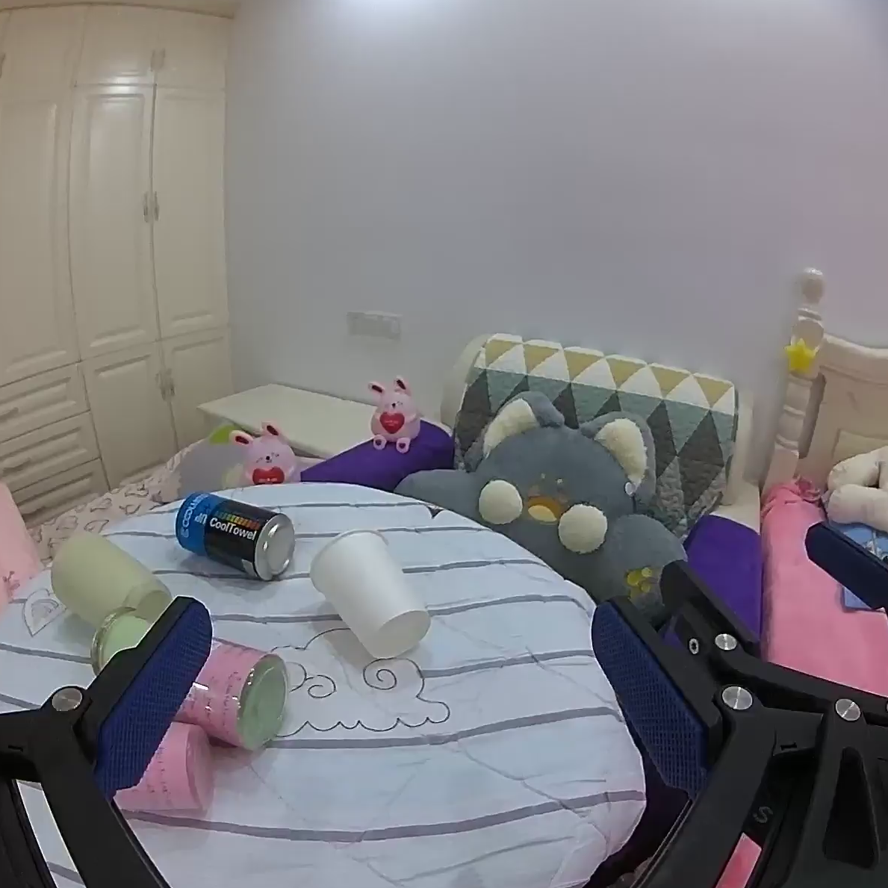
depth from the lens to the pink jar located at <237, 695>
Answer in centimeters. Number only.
22.9
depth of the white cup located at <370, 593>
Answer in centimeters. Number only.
32.6
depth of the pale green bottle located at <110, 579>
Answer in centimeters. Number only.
31.2
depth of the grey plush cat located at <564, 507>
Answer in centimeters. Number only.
84.5
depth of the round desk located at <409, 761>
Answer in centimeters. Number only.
24.5
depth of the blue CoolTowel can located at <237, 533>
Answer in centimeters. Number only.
39.8
